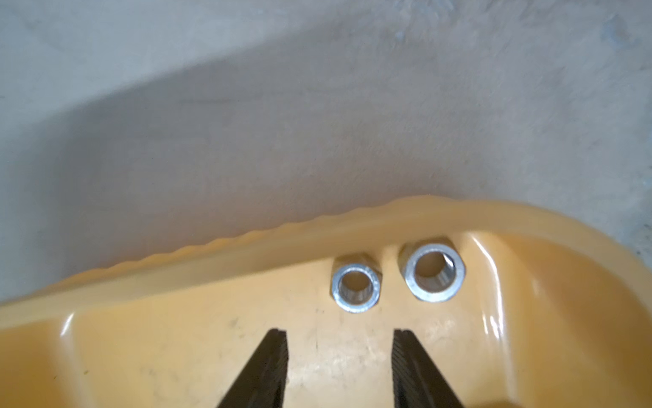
| lens-to-surface at 515,333 distance (cm) | 13.0 |
| shallower of the surface at 31,15 and the surface at 424,380 | surface at 424,380 |
| the surface at 93,156 z-depth (cm) | 13.9 |
| distance camera to the surface at 140,201 (cm) | 14.1 |
| far object the surface at 124,156 vs the surface at 616,77 | surface at 124,156 |
| true distance the surface at 93,156 to the surface at 424,380 (cm) | 16.2 |
